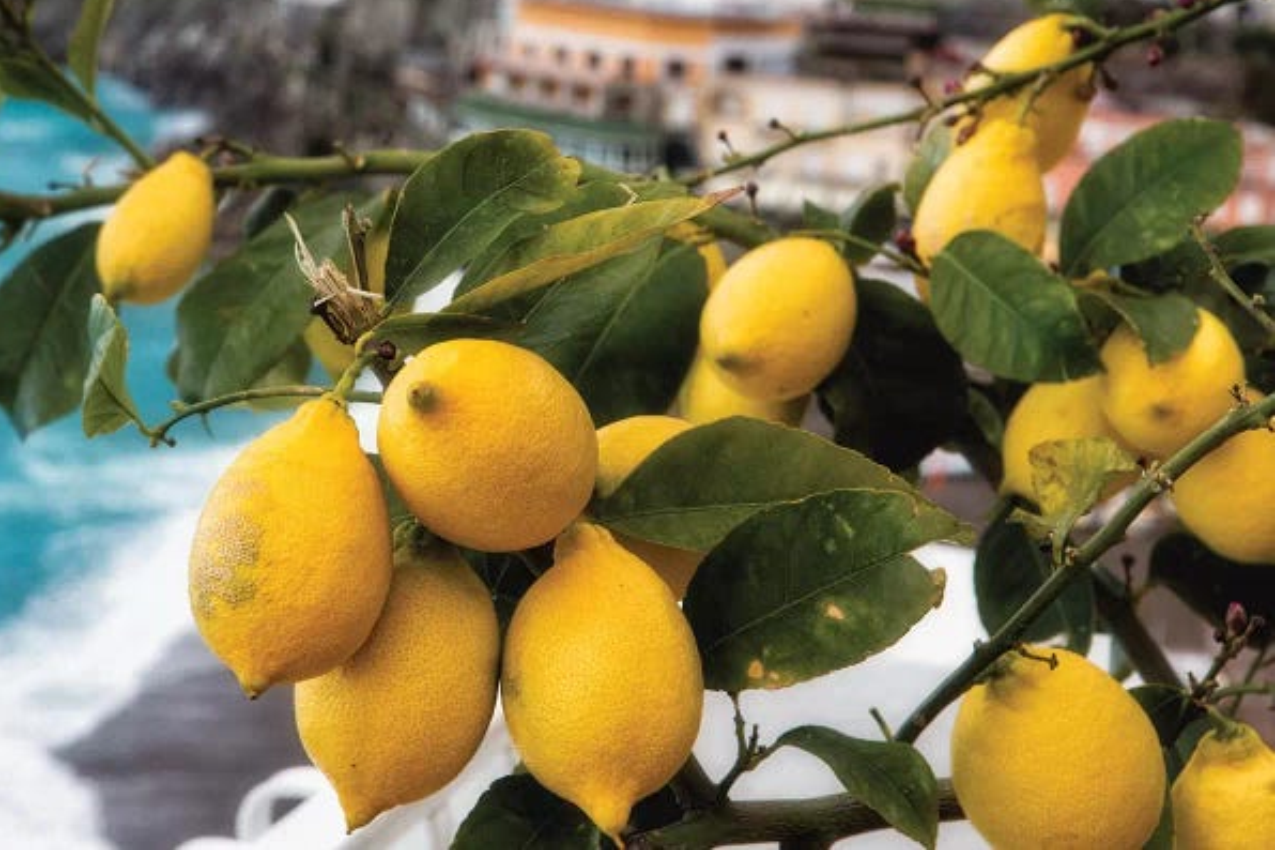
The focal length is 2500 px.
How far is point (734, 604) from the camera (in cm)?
80.6
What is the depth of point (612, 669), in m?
0.742
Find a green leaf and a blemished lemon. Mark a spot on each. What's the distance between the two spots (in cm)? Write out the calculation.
Green leaf: at (730, 480), depth ~ 80.5 cm
Blemished lemon: at (600, 679), depth ~ 74.1 cm
Difference across the image ~ 7.1 cm
Depth difference = 80.5 - 74.1 = 6.4 cm
Total distance = sqrt(difference across the image**2 + depth difference**2) = sqrt(7.1**2 + 6.4**2) = 9.6 cm
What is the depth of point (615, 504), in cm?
81.3
